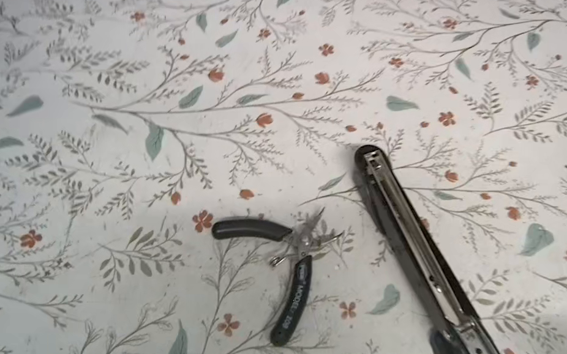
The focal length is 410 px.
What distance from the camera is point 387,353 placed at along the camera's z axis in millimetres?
278

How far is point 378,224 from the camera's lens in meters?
0.323

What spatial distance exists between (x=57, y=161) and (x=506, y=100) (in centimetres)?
41.4

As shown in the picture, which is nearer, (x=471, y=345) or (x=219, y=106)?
(x=471, y=345)

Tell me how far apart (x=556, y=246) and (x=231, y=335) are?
9.96 inches

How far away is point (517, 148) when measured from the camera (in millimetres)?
353

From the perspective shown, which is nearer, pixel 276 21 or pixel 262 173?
pixel 262 173

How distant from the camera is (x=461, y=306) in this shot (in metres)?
0.263

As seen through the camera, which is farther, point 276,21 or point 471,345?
point 276,21

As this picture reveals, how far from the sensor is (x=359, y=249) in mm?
316

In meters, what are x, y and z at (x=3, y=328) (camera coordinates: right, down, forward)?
(-0.186, 0.094, 0.305)

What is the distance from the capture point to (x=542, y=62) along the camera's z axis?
0.404 meters

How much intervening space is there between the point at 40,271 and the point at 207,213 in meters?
0.122

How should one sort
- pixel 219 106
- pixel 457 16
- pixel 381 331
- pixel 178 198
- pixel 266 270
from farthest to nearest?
1. pixel 457 16
2. pixel 219 106
3. pixel 178 198
4. pixel 266 270
5. pixel 381 331

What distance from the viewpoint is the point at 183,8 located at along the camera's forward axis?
18.52 inches

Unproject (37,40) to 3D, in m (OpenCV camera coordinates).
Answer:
(-0.254, -0.135, 0.452)

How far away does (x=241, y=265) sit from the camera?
31.6 centimetres

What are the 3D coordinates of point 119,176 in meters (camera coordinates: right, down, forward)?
(-0.135, -0.002, 0.362)

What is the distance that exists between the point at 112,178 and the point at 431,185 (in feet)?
0.876

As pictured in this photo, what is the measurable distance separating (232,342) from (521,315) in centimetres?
20.4

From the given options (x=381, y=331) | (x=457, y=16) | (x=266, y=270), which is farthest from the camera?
(x=457, y=16)

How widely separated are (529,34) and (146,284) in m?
0.447

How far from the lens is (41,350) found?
296 millimetres
